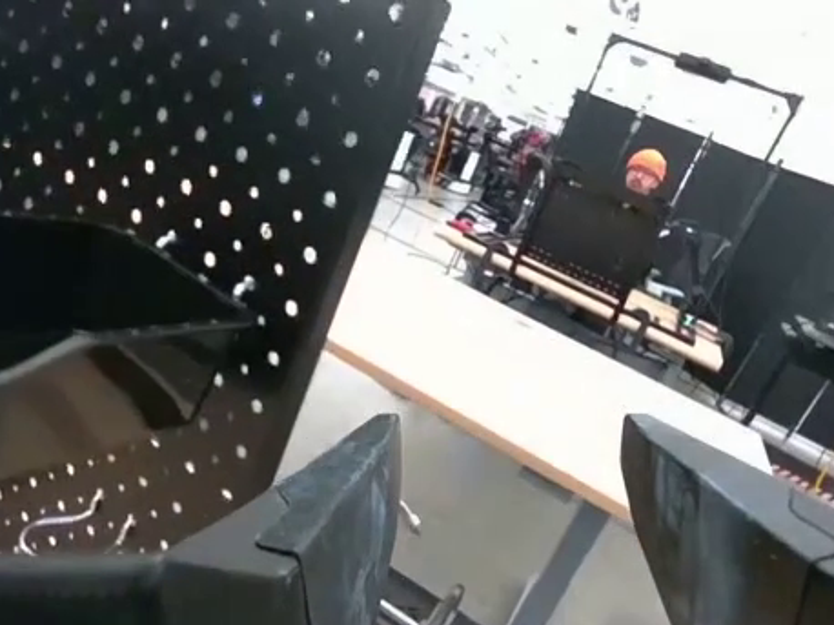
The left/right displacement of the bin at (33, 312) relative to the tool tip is 0.19 m left.
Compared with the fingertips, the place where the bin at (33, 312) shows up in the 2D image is higher.
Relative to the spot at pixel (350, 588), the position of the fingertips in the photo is higher.
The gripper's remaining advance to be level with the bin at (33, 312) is 0.14 m.
